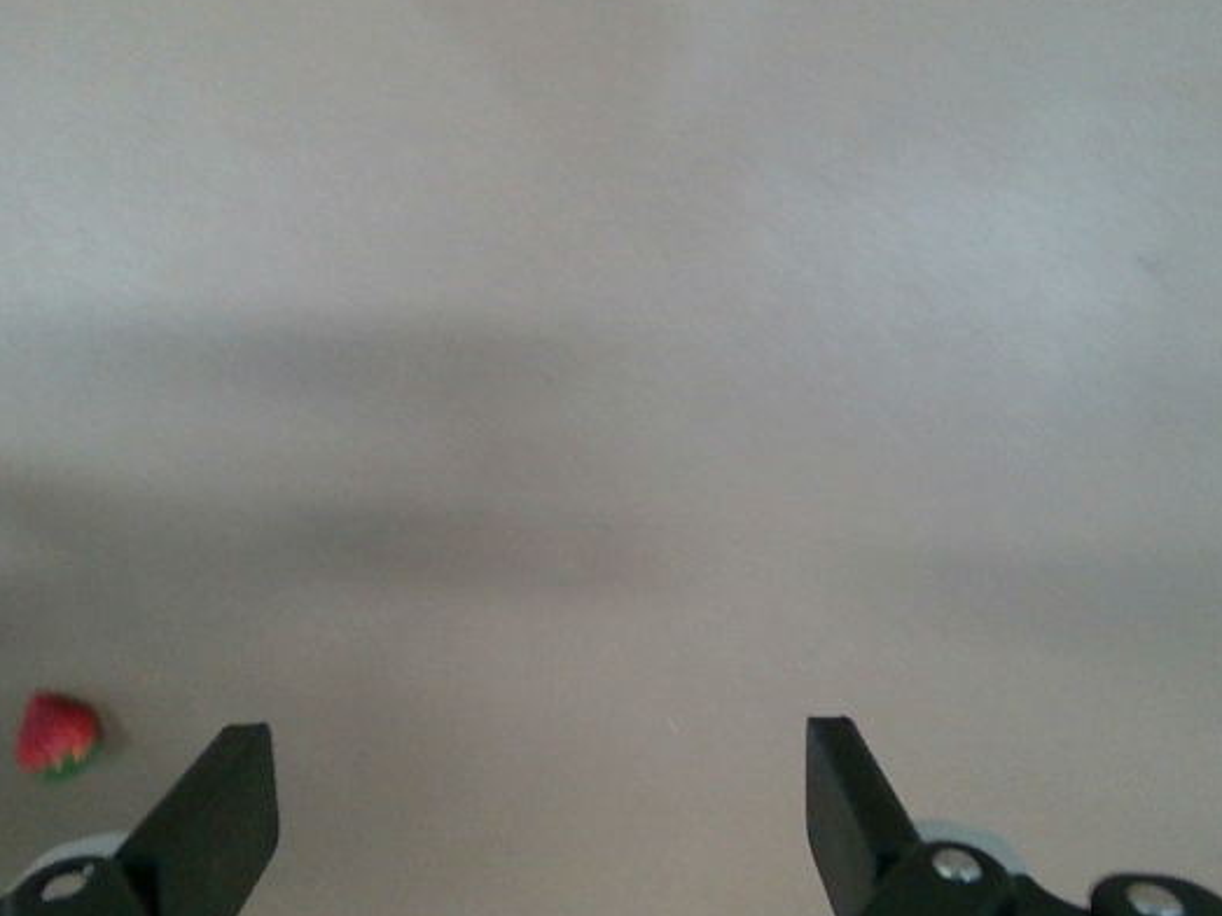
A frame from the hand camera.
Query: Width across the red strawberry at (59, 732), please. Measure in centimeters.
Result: 3.4 cm
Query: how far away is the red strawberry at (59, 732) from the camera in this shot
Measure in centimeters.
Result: 40.5 cm
